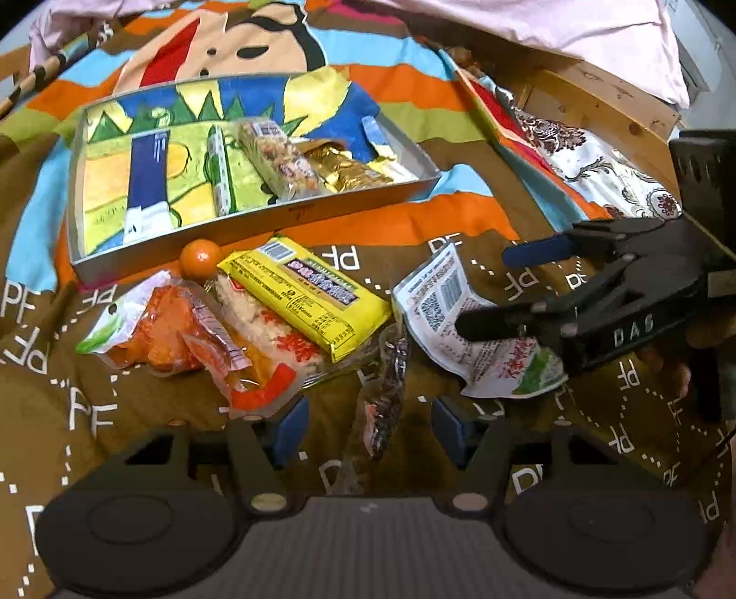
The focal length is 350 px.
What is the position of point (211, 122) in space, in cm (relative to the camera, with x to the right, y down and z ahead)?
(-17.9, -20.4, 32.6)

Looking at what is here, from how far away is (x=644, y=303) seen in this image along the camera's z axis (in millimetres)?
99

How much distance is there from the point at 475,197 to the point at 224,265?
272 mm

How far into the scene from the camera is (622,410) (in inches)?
8.17

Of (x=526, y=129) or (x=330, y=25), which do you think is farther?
(x=526, y=129)

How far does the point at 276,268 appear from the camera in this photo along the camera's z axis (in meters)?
0.20

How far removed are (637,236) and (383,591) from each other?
211 mm

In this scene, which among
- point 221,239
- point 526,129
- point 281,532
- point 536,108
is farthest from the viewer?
point 536,108

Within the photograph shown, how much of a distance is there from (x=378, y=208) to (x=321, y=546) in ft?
1.00

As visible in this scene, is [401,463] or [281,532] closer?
[281,532]

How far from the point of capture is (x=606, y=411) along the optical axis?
20.4cm

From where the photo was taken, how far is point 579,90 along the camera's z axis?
0.51m

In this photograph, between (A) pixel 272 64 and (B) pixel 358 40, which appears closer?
(A) pixel 272 64

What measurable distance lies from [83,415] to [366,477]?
0.14 metres

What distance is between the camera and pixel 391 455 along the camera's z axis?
16.3cm

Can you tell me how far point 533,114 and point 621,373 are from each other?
67.7cm

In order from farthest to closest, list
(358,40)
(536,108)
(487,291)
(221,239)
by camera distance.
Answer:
(536,108)
(358,40)
(487,291)
(221,239)

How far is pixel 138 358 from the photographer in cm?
14.9

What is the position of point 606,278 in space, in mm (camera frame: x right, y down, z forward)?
(108, -11, 128)

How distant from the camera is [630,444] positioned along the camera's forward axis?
186mm

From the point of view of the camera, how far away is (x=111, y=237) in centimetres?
21.7

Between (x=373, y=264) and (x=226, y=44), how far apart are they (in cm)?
39.9

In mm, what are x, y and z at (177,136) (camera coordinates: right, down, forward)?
(-204, -179, 299)
